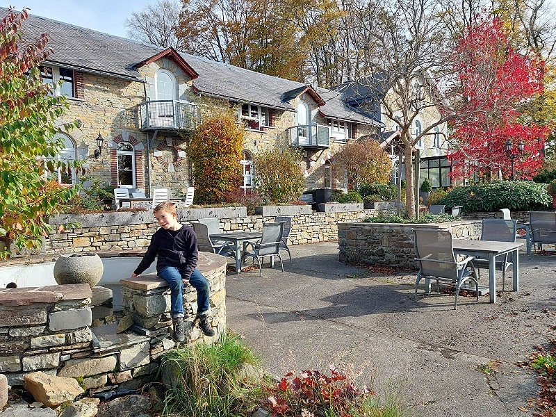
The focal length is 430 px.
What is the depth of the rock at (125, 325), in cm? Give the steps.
Endpoints: (116, 332), (132, 318)
Physical span ~ 17.9 cm
Span in pixels = sqrt((132 - 116)**2 + (332 - 318)**2) = 21 px
Depth = focal length * physical span / span in pixels = 430 * 17.9 / 21 = 366.5 cm
